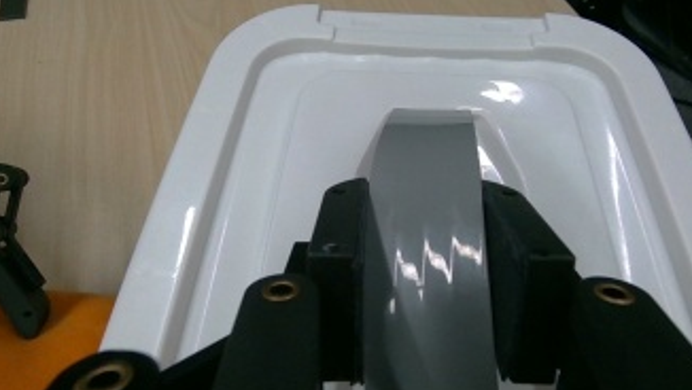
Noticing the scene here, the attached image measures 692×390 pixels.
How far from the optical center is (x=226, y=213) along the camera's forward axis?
0.465 ft

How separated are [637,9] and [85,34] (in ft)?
5.244

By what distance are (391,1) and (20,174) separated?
362 millimetres

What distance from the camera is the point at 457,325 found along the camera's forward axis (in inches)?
3.12

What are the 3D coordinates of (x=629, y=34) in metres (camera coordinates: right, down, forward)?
(0.924, -0.522, 1.429)

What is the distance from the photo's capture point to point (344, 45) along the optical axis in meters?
0.179

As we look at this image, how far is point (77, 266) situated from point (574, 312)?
1.008 feet

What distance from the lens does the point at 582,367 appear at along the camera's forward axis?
6.2cm

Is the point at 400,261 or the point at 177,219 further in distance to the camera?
the point at 177,219

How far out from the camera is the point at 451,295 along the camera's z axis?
0.268 ft

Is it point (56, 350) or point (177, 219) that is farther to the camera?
point (56, 350)

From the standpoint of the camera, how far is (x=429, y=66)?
0.178 metres

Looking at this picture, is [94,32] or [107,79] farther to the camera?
[94,32]

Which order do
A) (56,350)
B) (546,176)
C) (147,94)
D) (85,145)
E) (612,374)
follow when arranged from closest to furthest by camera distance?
(612,374) < (546,176) < (56,350) < (85,145) < (147,94)

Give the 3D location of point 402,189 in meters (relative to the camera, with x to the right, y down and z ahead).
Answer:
(0.012, -0.001, 0.093)

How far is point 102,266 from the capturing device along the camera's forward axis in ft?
0.976

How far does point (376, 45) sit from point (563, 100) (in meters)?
0.074

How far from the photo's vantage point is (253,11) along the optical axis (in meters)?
0.436

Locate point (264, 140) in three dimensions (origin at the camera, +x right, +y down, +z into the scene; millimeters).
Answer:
(-29, -19, 165)

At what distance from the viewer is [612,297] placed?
68 mm

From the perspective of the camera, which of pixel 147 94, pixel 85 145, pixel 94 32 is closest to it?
pixel 85 145

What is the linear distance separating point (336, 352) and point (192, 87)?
34.7cm

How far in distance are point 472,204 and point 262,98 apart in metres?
0.107
